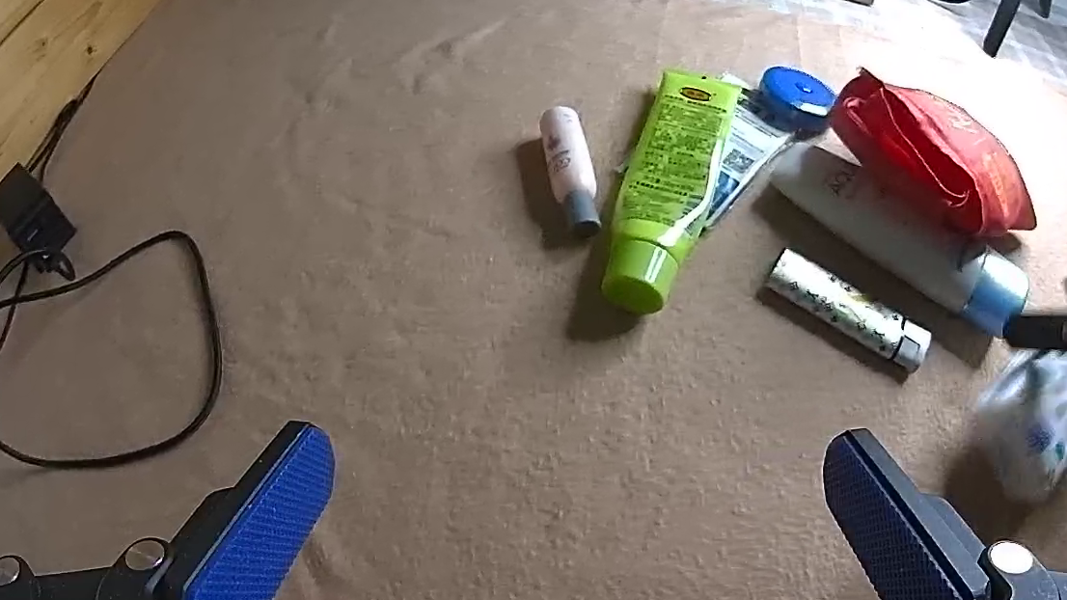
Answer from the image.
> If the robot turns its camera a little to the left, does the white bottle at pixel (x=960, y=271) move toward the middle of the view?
no
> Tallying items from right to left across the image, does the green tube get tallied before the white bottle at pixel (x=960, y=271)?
no
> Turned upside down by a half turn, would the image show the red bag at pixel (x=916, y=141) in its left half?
yes
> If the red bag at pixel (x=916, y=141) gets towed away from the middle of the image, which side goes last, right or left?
left
